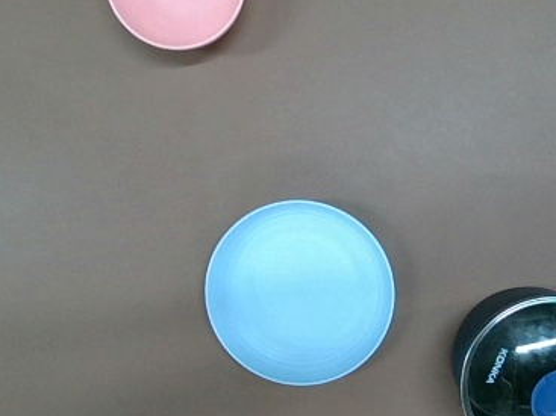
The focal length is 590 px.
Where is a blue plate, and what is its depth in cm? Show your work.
Location: (299, 274)
Opposite edges: (205, 292), (393, 292)
Size in the image = 393 - 205 = 188 px
True size: about 19.8 cm
Distance from the camera = focal length * true size / size in the image = 590 * 19.8 / 188 = 62.1 cm
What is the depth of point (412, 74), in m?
0.606
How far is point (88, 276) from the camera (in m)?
0.649
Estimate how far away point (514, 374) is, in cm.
56.0
